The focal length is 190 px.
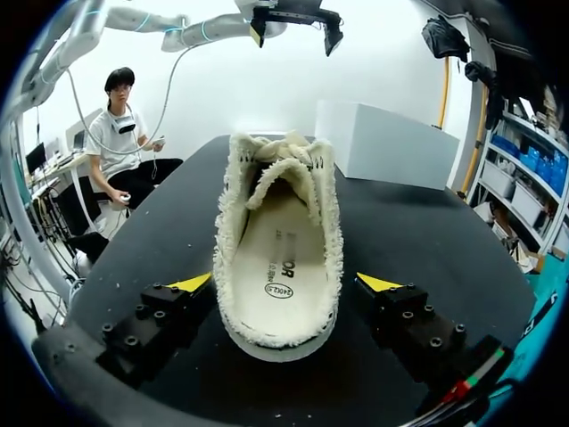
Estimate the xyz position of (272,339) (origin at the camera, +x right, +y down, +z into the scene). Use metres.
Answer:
(-0.006, 0.057, 0.072)

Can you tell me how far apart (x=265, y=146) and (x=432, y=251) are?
0.752 feet

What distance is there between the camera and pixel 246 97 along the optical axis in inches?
44.33

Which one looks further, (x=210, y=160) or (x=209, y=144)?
(x=209, y=144)

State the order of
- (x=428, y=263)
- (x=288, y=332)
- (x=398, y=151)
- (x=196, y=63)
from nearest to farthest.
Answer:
(x=288, y=332) < (x=428, y=263) < (x=398, y=151) < (x=196, y=63)

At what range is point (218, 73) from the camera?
0.993m

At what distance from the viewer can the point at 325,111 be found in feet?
1.554

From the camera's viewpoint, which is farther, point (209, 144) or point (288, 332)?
point (209, 144)

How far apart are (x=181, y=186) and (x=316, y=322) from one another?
0.950ft

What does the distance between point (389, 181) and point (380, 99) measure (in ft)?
4.037

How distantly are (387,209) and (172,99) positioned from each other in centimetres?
154.7

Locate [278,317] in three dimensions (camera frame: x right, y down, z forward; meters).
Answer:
(-0.003, 0.055, 0.088)

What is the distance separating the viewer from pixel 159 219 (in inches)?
7.97

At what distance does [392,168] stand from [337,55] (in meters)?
1.214

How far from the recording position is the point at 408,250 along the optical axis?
179 mm

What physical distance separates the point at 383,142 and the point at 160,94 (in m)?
1.548

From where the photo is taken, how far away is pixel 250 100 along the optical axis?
3.739ft

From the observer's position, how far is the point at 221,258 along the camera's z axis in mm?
94

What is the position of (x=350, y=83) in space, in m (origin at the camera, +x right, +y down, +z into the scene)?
(0.475, -0.943, 1.060)

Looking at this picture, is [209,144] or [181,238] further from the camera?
[209,144]

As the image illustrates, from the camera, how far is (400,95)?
1.058 meters

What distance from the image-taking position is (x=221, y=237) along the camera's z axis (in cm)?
10.1

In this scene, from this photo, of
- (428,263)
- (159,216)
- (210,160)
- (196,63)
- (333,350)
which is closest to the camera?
(333,350)
